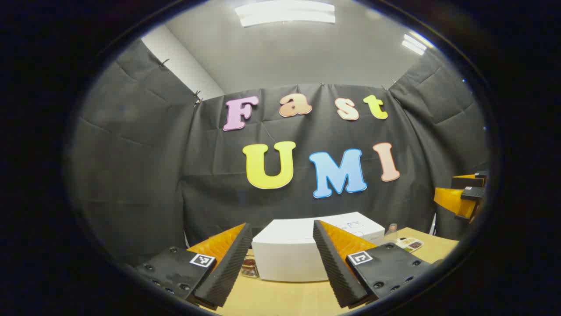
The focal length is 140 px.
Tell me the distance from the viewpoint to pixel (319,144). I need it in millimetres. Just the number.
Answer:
929
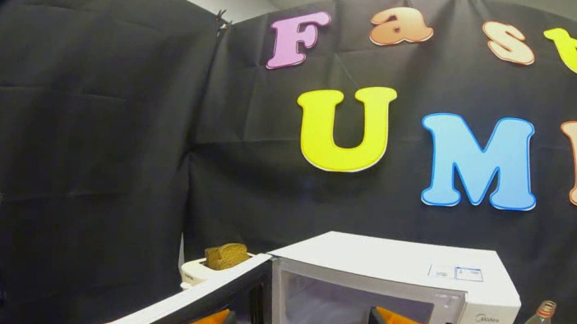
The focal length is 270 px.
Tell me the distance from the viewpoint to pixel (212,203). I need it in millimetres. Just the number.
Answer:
1014
